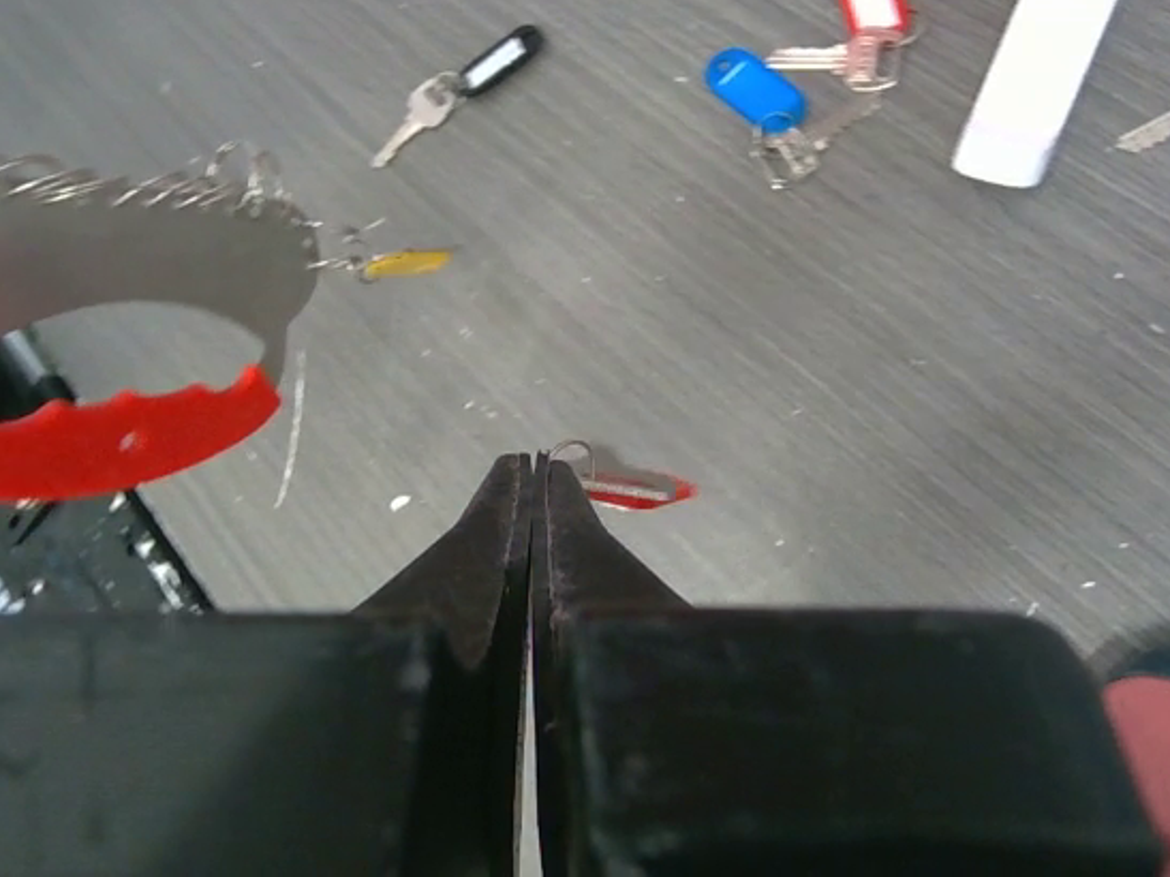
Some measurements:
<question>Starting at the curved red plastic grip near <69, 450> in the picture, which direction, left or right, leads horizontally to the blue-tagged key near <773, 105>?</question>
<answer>Right.</answer>
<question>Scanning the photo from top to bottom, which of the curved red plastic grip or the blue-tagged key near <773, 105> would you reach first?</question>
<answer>The blue-tagged key.</answer>
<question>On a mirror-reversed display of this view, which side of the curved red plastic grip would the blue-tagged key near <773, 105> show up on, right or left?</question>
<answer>Left.</answer>
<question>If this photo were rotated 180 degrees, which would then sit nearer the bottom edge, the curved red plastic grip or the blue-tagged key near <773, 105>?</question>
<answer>The blue-tagged key.</answer>
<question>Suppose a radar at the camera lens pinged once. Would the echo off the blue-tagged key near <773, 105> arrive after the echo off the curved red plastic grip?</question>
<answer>Yes.</answer>
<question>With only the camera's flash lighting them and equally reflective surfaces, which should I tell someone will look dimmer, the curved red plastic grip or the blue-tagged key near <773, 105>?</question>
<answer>The blue-tagged key.</answer>
